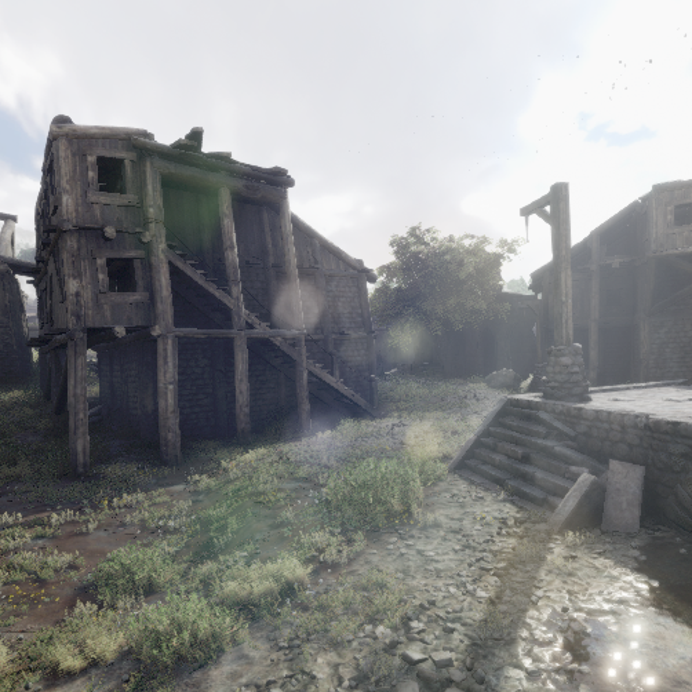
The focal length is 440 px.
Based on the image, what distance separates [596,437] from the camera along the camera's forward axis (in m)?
7.60

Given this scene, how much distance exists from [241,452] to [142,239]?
274 inches

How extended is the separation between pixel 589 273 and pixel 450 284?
935 centimetres

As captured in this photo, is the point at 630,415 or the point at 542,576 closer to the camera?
the point at 542,576

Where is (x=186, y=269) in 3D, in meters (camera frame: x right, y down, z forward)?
(-4.93, -2.31, 14.32)

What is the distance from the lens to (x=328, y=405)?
63.9ft

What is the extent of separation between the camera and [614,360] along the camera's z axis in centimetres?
2611

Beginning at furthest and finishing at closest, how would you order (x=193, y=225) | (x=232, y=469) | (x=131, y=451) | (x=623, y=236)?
(x=623, y=236) → (x=193, y=225) → (x=131, y=451) → (x=232, y=469)

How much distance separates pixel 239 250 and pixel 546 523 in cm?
1482

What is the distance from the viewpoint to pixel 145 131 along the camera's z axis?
551 inches

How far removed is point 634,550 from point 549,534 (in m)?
1.11

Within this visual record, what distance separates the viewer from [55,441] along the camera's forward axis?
49.1ft

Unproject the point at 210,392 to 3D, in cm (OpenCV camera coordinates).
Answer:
(-499, 177, 1652)

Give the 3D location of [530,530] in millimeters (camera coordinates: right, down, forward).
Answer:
(2845, 2850, 6441)

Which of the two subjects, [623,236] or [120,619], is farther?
[623,236]

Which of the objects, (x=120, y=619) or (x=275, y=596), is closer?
(x=275, y=596)

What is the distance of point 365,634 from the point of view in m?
4.26

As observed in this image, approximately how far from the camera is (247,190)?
15.8 m

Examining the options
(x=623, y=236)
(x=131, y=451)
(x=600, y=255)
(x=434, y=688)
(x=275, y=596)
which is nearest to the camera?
(x=434, y=688)

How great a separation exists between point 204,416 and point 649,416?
13965mm

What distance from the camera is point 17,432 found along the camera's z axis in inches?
627

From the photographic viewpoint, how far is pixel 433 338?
3292 centimetres

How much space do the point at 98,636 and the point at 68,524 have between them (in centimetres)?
549
